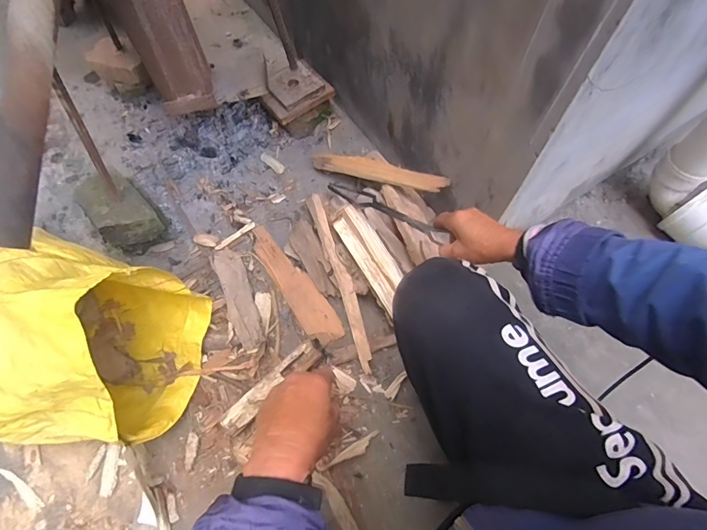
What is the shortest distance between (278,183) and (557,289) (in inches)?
25.56

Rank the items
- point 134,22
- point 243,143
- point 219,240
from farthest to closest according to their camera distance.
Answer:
point 243,143
point 219,240
point 134,22

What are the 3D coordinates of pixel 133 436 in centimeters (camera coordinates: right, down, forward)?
(-33.5, 26.2, 62.1)

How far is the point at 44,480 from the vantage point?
0.64m

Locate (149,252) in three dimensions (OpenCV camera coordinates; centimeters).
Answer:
(-41.7, -2.4, 83.5)

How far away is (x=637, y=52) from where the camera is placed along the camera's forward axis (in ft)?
1.48

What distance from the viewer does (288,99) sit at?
0.89 m

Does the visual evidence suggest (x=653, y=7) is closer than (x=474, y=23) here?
Yes

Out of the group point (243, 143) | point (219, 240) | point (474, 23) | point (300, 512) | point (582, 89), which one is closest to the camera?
point (300, 512)

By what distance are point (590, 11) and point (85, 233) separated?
3.100 feet

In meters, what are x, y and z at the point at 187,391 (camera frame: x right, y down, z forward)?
(-0.290, 0.221, 0.715)

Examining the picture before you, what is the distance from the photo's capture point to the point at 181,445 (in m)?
0.68

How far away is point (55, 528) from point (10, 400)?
0.781ft

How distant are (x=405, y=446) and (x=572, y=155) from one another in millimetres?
521

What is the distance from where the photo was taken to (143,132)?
0.97 meters

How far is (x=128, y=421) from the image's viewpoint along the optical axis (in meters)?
0.67

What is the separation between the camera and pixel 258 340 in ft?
2.31

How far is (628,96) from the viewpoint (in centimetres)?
53.5

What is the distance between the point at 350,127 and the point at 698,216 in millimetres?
714

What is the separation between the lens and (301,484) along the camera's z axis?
28.5 cm

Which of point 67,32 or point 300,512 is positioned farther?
point 67,32

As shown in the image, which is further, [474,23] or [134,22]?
[134,22]

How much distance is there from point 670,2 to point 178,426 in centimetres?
85.4
